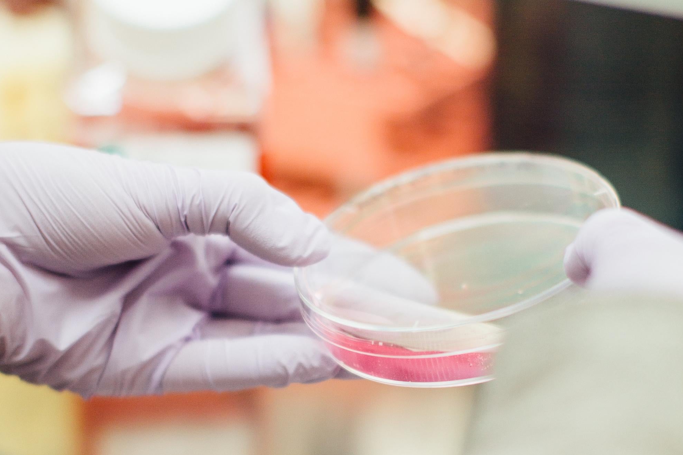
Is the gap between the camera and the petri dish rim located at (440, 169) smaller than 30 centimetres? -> Yes.
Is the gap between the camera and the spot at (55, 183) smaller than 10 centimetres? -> No.
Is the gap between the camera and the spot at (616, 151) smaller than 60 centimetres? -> Yes.
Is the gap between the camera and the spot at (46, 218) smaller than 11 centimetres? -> No.
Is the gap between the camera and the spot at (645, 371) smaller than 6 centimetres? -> No.
